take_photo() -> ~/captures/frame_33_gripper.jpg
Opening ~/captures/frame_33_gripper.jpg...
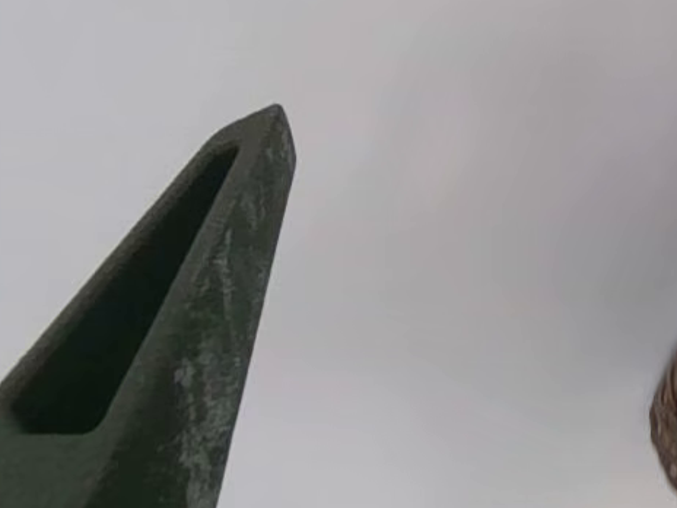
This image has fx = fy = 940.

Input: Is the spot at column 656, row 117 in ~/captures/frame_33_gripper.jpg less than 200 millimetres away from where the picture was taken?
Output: nope
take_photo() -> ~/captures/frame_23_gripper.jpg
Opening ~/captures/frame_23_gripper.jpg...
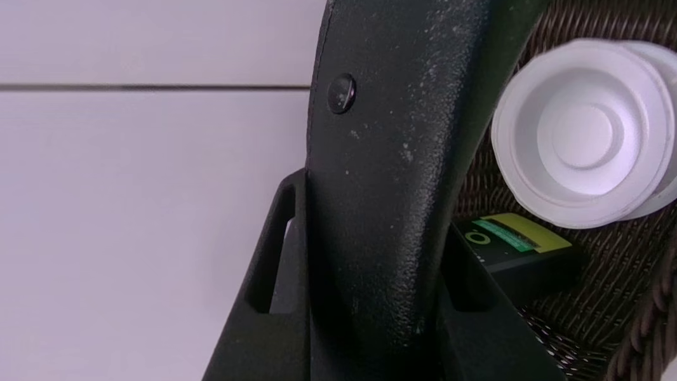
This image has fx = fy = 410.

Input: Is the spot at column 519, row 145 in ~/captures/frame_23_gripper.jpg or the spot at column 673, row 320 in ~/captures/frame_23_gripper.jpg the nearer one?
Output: The spot at column 673, row 320 in ~/captures/frame_23_gripper.jpg, by the look of it.
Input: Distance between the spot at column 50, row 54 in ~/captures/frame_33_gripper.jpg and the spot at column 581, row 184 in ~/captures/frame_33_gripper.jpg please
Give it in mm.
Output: Estimated: 186 millimetres.
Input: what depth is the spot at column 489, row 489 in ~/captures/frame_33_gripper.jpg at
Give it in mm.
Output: Depth: 444 millimetres.
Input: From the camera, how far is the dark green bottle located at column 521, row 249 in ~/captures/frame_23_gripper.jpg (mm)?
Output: 257 millimetres.
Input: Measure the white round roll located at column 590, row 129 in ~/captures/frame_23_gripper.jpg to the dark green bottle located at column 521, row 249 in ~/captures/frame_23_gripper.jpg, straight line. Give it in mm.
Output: It comes to 80 millimetres.
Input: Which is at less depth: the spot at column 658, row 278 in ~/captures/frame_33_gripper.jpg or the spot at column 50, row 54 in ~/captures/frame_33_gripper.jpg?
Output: The spot at column 50, row 54 in ~/captures/frame_33_gripper.jpg is closer to the camera.
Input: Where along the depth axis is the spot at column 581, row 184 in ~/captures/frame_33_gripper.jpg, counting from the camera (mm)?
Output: Somewhere near 350 millimetres.
